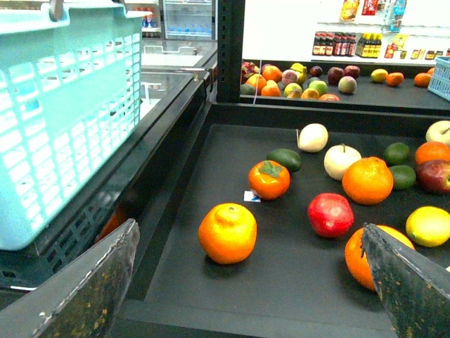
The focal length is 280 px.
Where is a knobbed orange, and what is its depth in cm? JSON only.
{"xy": [226, 232], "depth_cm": 45.3}
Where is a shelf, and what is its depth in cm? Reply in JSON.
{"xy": [267, 303], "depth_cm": 42.5}
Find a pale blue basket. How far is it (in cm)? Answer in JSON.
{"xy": [63, 106], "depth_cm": 28.4}
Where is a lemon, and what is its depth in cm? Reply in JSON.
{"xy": [427, 225], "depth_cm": 50.2}
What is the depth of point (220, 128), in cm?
90.6
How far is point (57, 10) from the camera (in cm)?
25.2
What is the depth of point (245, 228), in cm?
46.2
